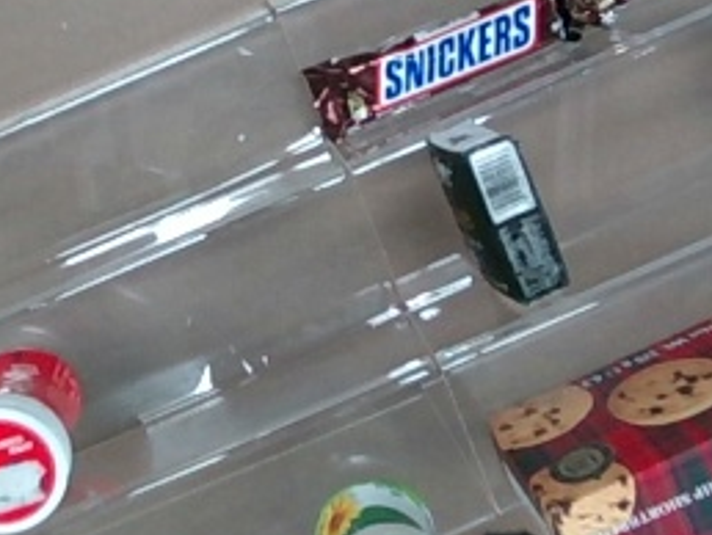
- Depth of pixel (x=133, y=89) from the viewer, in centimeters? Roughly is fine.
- about 55 centimeters
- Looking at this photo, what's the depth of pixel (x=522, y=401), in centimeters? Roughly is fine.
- about 46 centimeters
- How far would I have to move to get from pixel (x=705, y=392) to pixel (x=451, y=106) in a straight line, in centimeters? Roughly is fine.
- about 22 centimeters
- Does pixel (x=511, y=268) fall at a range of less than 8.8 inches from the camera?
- no
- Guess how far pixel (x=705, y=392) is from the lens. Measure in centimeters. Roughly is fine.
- about 40 centimeters
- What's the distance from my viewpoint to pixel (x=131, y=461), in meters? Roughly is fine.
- about 0.55 meters
